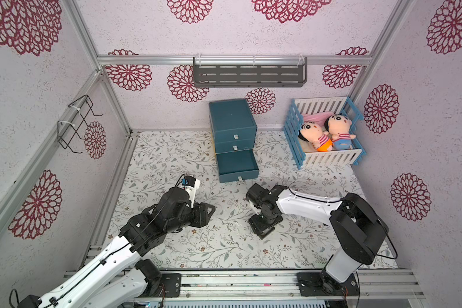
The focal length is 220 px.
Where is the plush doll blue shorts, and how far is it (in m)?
(338, 126), 1.042 m
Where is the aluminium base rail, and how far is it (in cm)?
(392, 284), 77.3 cm
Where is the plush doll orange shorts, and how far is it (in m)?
(321, 140), 1.042 m
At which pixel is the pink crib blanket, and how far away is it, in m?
(320, 117), 1.148 m
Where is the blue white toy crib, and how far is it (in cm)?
(320, 131), 104.9 cm
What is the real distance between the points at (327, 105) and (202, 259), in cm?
94.6
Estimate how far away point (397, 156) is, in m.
0.853
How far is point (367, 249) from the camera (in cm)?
45.1
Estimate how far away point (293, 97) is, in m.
1.130
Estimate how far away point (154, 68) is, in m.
0.996
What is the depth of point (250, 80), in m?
0.957
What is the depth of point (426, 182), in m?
0.730
